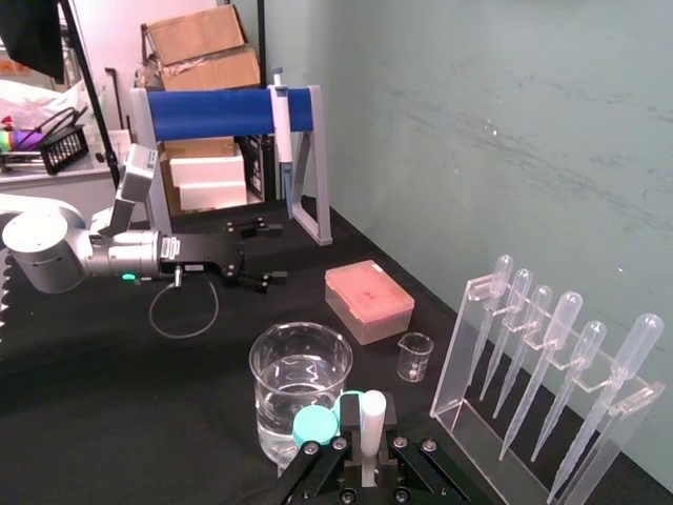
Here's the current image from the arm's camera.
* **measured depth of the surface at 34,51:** 103.7 cm
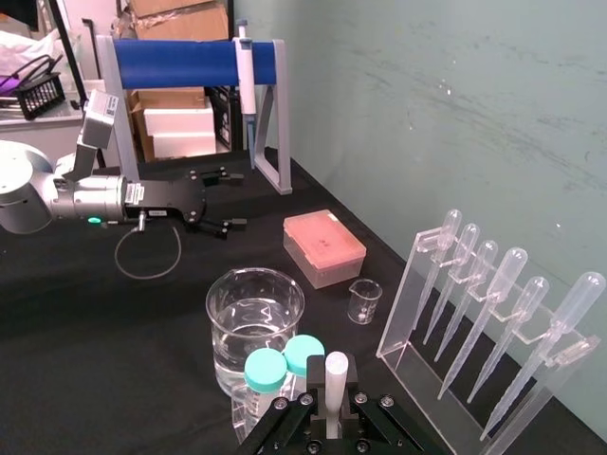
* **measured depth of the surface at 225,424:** 37.9 cm
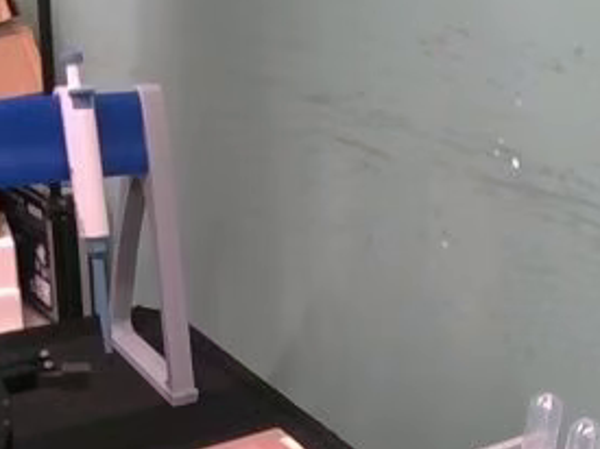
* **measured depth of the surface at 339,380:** 120.7 cm
